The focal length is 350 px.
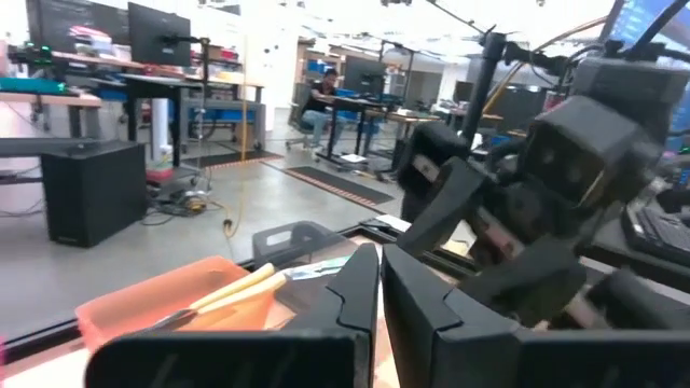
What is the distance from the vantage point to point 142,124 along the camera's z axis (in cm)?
371.4

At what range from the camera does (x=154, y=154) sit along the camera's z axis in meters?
3.56

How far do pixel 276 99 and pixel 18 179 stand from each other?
378.0 cm

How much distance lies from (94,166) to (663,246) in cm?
264.9

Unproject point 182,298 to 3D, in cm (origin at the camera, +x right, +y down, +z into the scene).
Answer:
(-22.9, 14.0, 48.2)

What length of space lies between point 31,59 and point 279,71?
10.813 ft

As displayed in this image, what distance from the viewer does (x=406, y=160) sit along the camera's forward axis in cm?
27.1

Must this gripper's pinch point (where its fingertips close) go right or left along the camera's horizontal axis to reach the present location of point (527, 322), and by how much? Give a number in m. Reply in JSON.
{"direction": "right", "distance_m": 0.092}

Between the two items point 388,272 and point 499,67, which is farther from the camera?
point 499,67

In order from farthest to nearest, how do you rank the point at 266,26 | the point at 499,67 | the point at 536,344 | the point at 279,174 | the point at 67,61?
the point at 266,26 → the point at 279,174 → the point at 67,61 → the point at 499,67 → the point at 536,344

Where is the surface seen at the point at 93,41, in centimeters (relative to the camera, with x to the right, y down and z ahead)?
(-280.9, -172.0, 380.8)

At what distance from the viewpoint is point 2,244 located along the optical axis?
211.4 centimetres

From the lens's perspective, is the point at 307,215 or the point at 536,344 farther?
the point at 307,215

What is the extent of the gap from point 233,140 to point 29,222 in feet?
10.69

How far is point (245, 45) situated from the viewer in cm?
491.9

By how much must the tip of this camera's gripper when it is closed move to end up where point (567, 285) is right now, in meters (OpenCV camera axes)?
(0.103, 0.026, 0.069)

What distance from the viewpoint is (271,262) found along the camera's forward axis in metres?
0.59

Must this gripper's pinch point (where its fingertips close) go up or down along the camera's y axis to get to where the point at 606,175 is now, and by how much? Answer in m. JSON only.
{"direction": "up", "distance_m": 0.030}

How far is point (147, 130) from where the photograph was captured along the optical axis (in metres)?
3.73

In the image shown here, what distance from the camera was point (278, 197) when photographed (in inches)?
144.85

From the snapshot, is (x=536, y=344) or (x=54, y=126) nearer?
(x=536, y=344)

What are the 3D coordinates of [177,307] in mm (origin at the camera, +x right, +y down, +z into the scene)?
(-234, 151, 476)

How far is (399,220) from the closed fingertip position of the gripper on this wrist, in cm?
85.2

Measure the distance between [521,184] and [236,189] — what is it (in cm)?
375.8

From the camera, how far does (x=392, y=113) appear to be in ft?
16.78

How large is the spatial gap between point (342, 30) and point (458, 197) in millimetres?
6046

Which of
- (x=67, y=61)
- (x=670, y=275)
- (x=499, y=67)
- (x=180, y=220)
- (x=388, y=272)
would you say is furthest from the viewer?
(x=67, y=61)
